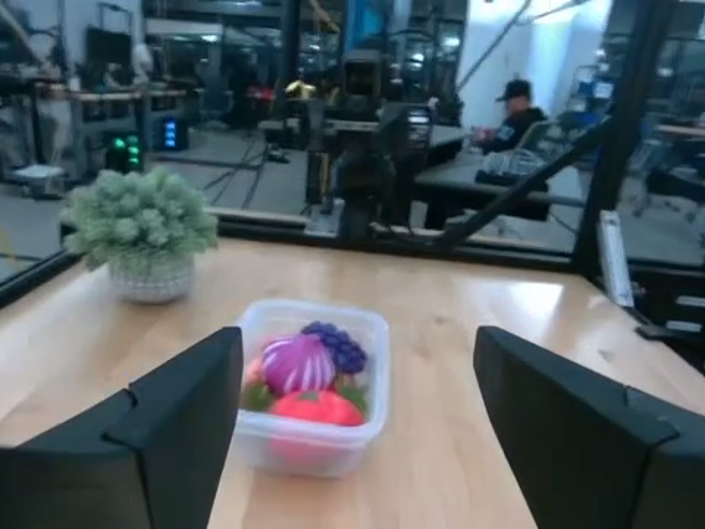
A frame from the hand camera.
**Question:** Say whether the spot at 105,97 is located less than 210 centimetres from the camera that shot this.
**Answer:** Nope

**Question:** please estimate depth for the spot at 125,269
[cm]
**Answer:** 46.1 centimetres

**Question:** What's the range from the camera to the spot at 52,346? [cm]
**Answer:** 41.4 centimetres

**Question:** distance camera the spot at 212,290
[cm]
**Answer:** 56.3 centimetres

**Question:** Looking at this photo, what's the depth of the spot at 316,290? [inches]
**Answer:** 23.4 inches

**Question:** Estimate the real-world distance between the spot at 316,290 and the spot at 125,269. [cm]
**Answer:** 22.7 centimetres

